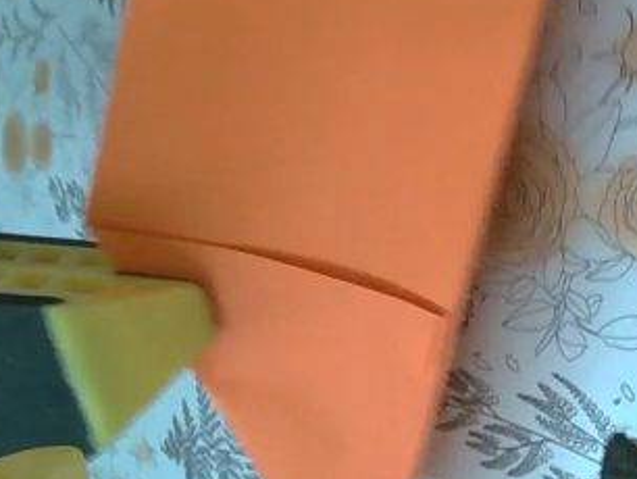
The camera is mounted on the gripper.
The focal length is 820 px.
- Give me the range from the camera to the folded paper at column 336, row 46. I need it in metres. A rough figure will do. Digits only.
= 0.18
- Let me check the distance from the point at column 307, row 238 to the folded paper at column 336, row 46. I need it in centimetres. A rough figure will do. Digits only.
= 5
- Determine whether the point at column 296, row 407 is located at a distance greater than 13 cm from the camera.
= yes
